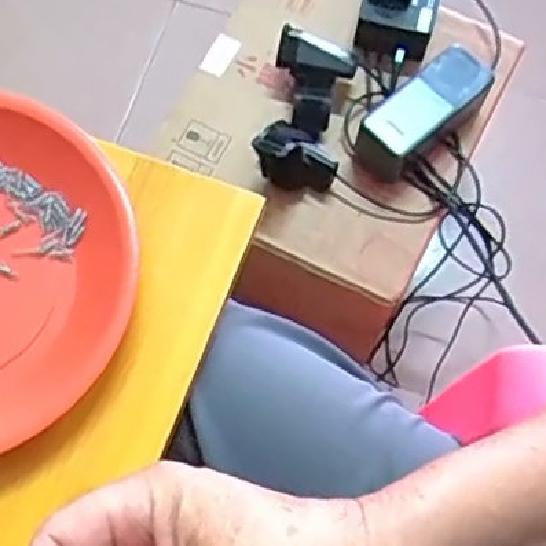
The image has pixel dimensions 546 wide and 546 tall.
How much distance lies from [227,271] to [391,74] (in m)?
0.43

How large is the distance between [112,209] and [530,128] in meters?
0.76

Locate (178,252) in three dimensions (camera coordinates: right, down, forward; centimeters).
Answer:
(-5.2, -1.1, 42.2)

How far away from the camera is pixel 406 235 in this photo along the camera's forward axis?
0.72 meters

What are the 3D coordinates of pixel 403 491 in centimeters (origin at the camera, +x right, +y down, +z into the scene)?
(5.0, 8.3, 29.3)

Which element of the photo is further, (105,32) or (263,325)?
(105,32)

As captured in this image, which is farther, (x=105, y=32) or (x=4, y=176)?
(x=105, y=32)

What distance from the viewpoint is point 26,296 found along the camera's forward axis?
403mm

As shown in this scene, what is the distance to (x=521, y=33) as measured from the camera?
5.295 feet

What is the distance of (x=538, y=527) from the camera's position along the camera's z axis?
0.30 m

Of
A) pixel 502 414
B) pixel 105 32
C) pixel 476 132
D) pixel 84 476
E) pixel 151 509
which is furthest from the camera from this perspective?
pixel 105 32

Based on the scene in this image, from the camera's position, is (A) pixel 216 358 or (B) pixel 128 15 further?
(B) pixel 128 15

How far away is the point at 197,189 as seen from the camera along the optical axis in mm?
431

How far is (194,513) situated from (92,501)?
1.56 inches

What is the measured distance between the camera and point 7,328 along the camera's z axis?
395mm

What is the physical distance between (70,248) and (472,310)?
619mm

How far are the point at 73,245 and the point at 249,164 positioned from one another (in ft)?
1.12

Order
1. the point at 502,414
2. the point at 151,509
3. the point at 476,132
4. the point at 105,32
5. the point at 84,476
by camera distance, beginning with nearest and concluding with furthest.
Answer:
the point at 151,509 → the point at 84,476 → the point at 502,414 → the point at 476,132 → the point at 105,32

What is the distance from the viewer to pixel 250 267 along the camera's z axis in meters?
0.79

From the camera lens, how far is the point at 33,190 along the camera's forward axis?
42.3cm

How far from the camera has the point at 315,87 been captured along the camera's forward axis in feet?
2.43

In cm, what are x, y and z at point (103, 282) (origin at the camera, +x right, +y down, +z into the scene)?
(-8.5, 0.5, 39.2)

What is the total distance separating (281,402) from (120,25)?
0.81 metres
